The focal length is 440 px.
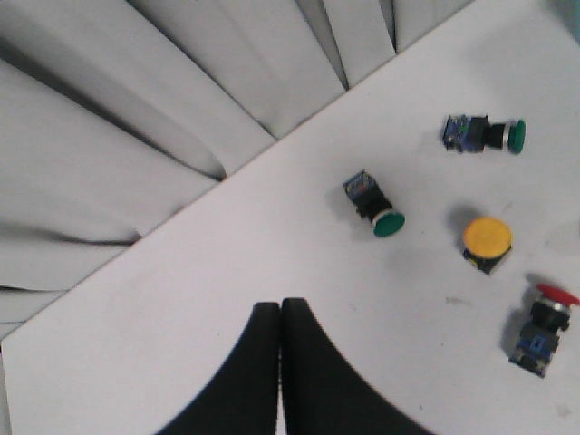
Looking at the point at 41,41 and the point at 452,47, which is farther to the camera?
the point at 452,47

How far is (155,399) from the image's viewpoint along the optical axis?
21.90 inches

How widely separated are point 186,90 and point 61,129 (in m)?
0.122

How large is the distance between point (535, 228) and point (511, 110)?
0.141m

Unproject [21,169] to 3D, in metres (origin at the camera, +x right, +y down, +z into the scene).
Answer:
(-0.256, -0.027, 0.426)

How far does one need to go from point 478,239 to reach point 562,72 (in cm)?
24.5

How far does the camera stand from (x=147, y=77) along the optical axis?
41.6cm

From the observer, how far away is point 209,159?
58.8cm

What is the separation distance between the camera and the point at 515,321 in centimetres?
43.2

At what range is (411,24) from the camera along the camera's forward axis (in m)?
0.557

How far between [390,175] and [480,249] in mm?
167

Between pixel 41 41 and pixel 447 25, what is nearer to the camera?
pixel 41 41

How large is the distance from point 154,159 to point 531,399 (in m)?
0.452

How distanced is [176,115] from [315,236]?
0.709 ft

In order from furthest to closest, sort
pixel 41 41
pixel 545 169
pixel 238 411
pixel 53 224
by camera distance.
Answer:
pixel 53 224, pixel 545 169, pixel 41 41, pixel 238 411

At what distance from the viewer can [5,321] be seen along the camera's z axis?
64.9 centimetres

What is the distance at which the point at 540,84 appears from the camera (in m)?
0.503

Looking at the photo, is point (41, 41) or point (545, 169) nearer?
point (41, 41)

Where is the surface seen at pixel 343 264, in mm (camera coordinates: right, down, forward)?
(63, 78, 520)

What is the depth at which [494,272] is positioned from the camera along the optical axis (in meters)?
0.451

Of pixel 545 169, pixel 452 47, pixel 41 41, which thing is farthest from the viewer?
pixel 452 47

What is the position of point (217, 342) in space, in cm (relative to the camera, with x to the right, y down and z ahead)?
(-9.0, 17.8, 54.9)

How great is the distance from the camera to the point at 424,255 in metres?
0.487
